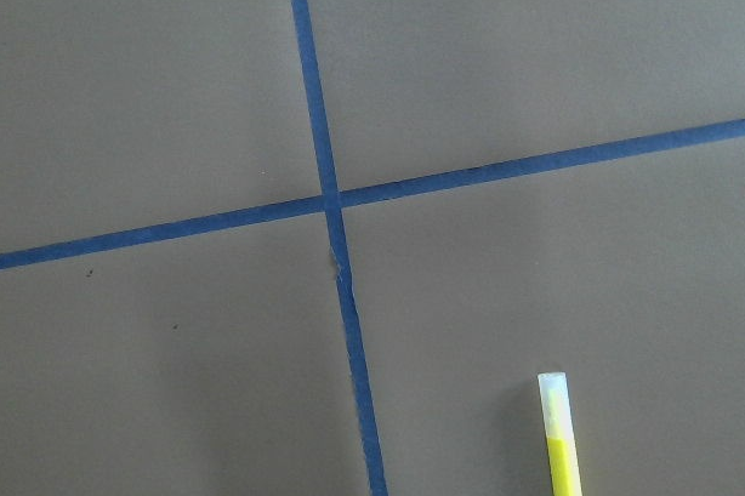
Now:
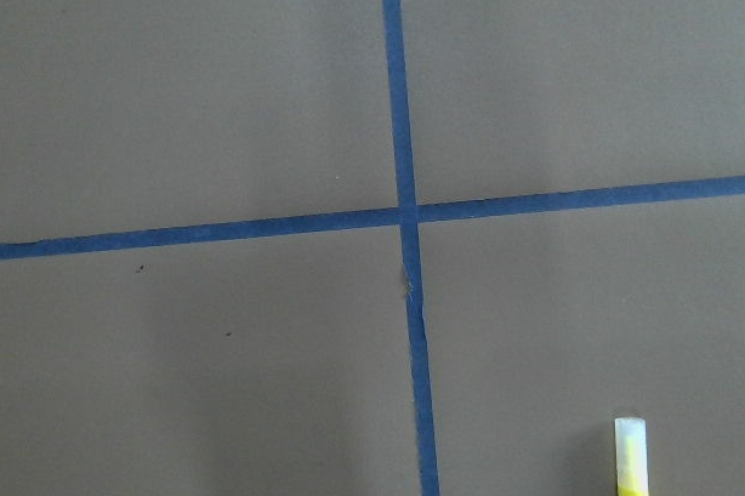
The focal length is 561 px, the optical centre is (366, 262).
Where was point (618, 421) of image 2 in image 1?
[540, 376]
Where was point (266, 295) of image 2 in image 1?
[207, 287]
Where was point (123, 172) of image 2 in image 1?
[67, 185]
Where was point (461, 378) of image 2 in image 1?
[393, 349]
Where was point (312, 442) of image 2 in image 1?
[260, 420]
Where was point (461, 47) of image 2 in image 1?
[367, 43]
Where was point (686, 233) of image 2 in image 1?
[588, 196]
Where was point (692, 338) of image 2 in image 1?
[603, 293]
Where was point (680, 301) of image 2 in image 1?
[588, 259]
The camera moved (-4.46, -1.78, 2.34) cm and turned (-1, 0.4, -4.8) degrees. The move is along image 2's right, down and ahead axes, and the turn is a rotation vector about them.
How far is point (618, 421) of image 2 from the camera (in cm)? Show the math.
Same point in image 1: (540, 376)
Lens distortion: small
Corrected for the turn = (540, 376) rotated by (1, -0.4, 4.8) degrees = (525, 380)
Shift in x = 525 − 618 = -93 px
Pixels from centre = 525 − 366 = 159 px
Depth = (focal length × move right − pixels from centre × move ahead) ÷ shift = (561 × (-4.46) − 159 × 2.34) ÷ (-93) = (-2502.06 − 372.06) ÷ (-93) = -2874.12 ÷ (-93) = 30.9 cm
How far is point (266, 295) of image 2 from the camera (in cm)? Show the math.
Same point in image 1: (207, 287)
Lens distortion: small
Corrected for the turn = (207, 287) rotated by (1, -0.4, 4.8) degrees = (202, 264)
Shift in x = 202 − 266 = -64 px
Pixels from centre = 202 − 366 = -164 px
Depth = (focal length × move right − pixels from centre × move ahead) ÷ shift = (561 × (-4.46) − (-164) × 2.34) ÷ (-64) = (-2502.06 − (-383.76)) ÷ (-64) = -2118.3 ÷ (-64) = 33.1 cm
